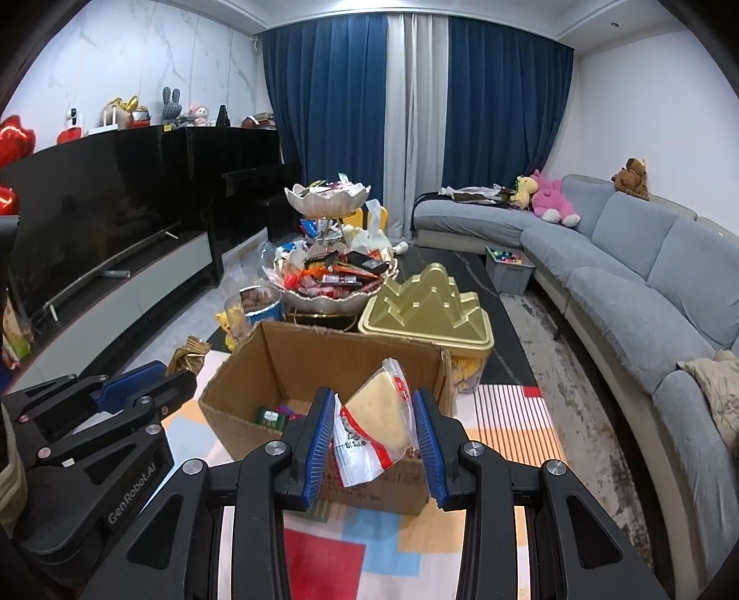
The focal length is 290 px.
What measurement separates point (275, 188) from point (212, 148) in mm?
633

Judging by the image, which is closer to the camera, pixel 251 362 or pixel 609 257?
pixel 251 362

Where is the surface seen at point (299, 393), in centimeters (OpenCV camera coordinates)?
(-10.9, 11.2, 39.9)

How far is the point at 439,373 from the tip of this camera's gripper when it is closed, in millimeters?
203

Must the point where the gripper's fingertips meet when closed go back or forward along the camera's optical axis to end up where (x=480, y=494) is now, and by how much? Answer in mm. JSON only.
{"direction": "back", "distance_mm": 73}

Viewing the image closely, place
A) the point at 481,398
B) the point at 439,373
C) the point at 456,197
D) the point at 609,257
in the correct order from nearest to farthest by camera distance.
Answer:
the point at 439,373, the point at 481,398, the point at 609,257, the point at 456,197

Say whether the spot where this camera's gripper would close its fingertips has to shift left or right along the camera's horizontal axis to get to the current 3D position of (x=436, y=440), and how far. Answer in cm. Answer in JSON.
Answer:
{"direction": "right", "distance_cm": 1.8}

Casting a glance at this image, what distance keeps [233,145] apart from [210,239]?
864 mm

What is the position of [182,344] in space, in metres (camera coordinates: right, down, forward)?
(-0.939, 0.129, 1.170)

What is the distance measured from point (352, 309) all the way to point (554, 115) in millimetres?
2878

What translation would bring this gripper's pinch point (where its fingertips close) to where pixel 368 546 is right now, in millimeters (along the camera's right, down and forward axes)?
(-7, 215, 110)

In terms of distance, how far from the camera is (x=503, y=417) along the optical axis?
0.398 m

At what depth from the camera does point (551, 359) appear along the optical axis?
1.102 m

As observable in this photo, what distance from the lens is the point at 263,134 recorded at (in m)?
2.061

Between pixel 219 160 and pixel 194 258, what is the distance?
82.8cm

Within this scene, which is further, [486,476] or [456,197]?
[456,197]

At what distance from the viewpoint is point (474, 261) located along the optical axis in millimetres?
974

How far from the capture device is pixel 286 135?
225.5cm

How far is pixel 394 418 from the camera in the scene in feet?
0.366

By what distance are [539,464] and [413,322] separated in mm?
285

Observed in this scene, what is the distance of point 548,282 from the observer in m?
1.309

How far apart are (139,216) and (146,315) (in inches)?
25.31

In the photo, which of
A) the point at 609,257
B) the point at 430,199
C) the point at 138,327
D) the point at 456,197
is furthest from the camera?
the point at 430,199

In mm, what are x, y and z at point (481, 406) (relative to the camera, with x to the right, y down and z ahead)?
(173, 142, 419)

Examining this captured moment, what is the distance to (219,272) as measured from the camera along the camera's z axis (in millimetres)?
1680

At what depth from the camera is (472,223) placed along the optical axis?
171.0 centimetres

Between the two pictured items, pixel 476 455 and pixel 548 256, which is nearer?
pixel 476 455
